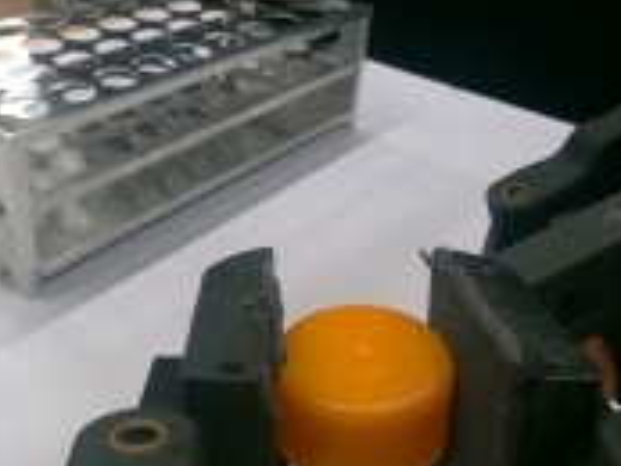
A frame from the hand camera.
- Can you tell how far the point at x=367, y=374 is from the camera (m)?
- 0.094m
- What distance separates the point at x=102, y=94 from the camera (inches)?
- 12.3in
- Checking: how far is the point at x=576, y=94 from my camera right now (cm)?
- 107.3cm
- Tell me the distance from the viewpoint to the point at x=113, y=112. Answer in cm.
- 31.2cm
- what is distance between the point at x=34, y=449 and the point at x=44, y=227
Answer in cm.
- 9.6cm
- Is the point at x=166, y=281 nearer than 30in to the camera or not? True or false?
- True
